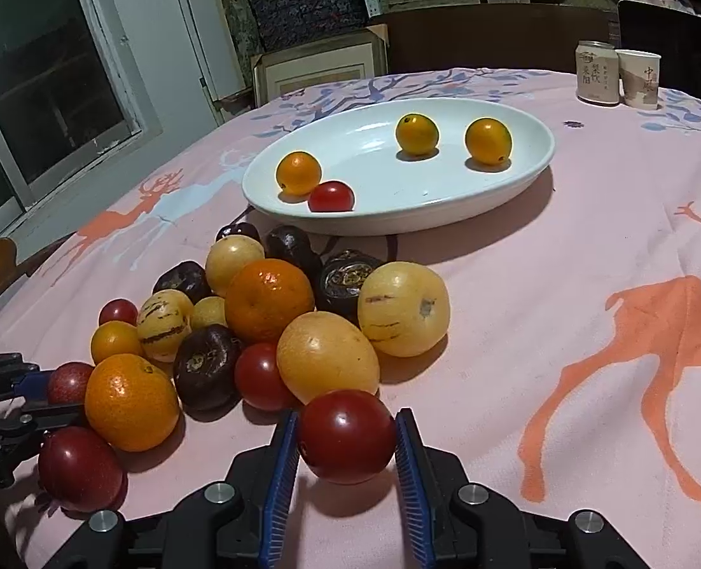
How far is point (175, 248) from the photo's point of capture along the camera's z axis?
32.4 centimetres

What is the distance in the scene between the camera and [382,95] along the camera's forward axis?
23.86 inches

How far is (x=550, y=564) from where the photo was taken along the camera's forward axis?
5.7 centimetres

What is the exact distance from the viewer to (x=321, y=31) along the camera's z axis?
147.6 cm

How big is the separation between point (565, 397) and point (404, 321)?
7.2cm

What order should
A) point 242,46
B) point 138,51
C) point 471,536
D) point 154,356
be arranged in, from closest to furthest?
point 471,536 < point 154,356 < point 138,51 < point 242,46

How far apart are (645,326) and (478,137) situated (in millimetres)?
192

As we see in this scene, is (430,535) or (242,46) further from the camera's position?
(242,46)

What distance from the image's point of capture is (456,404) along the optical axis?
14.7cm

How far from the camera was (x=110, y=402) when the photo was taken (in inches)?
5.41

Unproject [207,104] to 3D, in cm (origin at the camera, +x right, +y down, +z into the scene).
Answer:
(-61.7, -80.2, 151.2)

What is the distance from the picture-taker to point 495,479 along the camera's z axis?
11.4cm

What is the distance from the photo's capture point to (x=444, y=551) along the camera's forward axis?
60mm

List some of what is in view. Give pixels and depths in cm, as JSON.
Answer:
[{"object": "can", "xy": [596, 73], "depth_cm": 40.1}, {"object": "paper cup", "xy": [639, 77], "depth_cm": 37.5}, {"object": "cherry tomato", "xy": [348, 444], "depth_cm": 10.0}]

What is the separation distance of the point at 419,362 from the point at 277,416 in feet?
0.221

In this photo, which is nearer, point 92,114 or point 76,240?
point 76,240

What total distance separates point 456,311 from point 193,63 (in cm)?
170.1

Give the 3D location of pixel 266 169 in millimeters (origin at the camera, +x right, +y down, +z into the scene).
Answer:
(-76, -106, 341)
